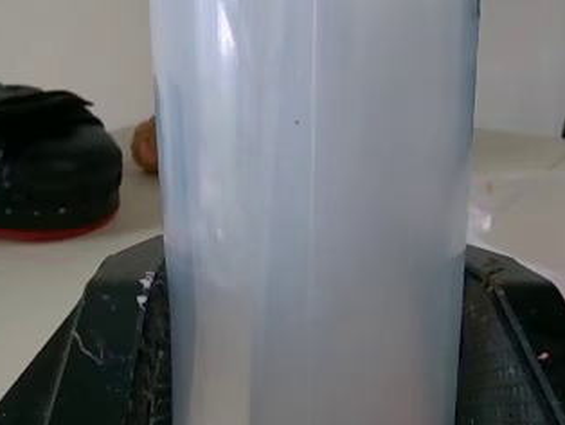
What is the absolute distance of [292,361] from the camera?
0.073 metres

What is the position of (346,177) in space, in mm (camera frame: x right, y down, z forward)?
(6, -3, 70)

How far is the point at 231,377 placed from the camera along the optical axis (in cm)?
7.6

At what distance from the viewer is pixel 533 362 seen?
68 millimetres

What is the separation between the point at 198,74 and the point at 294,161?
0.013 m

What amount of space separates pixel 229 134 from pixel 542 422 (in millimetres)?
39

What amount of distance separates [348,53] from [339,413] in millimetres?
36

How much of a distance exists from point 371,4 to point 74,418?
1.82 inches

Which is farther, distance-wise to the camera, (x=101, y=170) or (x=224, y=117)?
(x=101, y=170)

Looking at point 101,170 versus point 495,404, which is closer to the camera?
point 495,404

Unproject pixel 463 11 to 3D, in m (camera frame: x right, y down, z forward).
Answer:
(0.018, -0.020, 0.072)

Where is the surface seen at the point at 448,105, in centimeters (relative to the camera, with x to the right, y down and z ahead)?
(1.6, -1.1, 7.3)

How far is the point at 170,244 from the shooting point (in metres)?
0.079

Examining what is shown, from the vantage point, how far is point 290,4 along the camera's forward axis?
6.7 cm

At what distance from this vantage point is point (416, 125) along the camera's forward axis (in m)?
0.071

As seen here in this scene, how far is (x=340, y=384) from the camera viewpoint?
74mm

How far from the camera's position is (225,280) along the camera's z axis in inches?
2.90

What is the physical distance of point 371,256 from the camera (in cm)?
7.2

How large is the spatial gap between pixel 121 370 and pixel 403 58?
0.040m

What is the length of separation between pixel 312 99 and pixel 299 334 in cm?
2.3
